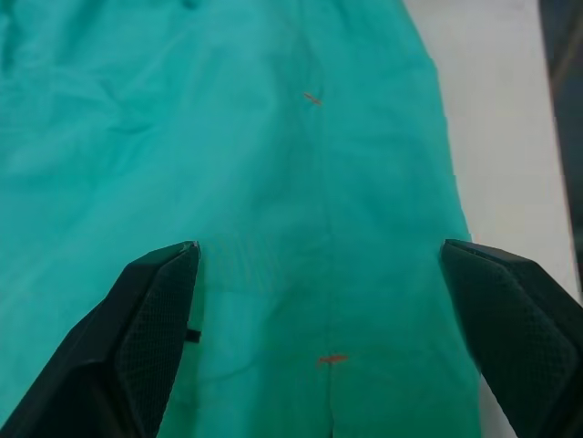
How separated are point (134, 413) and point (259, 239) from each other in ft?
0.18

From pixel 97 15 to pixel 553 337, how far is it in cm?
22.2

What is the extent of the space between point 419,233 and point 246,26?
10.8cm

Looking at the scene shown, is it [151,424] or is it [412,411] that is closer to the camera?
[151,424]

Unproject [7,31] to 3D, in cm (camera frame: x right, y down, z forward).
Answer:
(-13.8, -9.3, 17.2)

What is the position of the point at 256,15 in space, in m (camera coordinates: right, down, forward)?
(-0.015, -0.086, 0.148)

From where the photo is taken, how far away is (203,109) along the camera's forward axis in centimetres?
13.3

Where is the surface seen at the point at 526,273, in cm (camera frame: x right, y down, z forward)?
(4.8, 1.1, 7.3)

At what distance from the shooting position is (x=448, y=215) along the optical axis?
0.11 metres

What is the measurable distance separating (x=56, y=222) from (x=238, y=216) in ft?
0.24

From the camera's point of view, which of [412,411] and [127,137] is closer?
[412,411]

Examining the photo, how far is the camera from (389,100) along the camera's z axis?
136 mm

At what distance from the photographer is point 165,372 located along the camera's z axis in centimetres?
7.7

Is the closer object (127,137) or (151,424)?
(151,424)

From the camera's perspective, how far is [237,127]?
12.3 centimetres

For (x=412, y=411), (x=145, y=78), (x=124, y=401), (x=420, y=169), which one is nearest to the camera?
(x=124, y=401)

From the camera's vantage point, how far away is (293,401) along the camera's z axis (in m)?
0.09

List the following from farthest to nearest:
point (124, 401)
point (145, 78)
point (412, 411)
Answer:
point (145, 78) > point (412, 411) > point (124, 401)

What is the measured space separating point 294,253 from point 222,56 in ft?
0.29

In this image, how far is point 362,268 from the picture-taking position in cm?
10.7

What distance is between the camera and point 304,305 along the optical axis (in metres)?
0.10

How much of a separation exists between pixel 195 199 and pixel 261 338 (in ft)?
0.16

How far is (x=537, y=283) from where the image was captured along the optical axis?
70 millimetres
